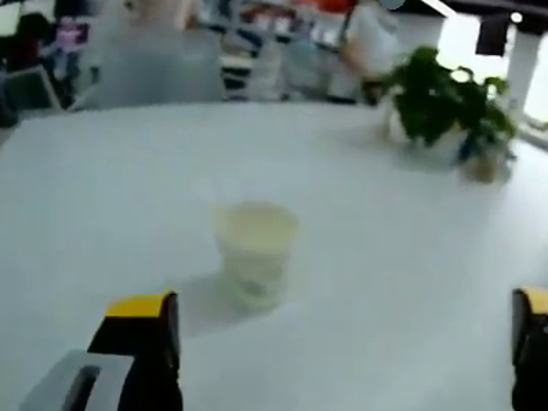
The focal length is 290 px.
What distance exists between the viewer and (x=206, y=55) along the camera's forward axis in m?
0.918

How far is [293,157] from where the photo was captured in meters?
0.612

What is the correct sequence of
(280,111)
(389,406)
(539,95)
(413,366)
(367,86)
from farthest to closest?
1. (539,95)
2. (367,86)
3. (280,111)
4. (413,366)
5. (389,406)

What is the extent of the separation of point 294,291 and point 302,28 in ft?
15.621

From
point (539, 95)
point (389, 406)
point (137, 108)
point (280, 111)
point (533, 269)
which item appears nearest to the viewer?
point (389, 406)

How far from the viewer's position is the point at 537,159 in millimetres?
1010

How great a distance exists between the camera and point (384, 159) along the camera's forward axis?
67.8 centimetres

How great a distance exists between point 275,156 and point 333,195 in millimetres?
177

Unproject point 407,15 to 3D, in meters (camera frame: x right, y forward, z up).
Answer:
(2.670, 4.774, 4.004)

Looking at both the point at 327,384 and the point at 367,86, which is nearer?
the point at 327,384

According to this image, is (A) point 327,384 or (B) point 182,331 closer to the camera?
(A) point 327,384

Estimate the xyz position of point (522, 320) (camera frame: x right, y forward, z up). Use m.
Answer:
(0.082, 0.069, -0.045)

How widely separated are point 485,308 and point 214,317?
29.3cm

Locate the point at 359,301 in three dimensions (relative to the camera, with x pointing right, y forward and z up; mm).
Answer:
(84, 283, -101)

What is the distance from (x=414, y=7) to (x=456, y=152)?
5.935 m

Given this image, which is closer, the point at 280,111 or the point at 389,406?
the point at 389,406

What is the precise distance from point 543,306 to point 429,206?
0.456 meters

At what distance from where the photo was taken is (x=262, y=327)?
0.250 m

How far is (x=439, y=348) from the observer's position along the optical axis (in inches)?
8.82

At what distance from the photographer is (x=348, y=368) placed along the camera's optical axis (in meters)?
0.214

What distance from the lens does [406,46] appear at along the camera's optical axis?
499.0 cm

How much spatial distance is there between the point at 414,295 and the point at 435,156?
535 mm

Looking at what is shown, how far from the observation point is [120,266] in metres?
0.287
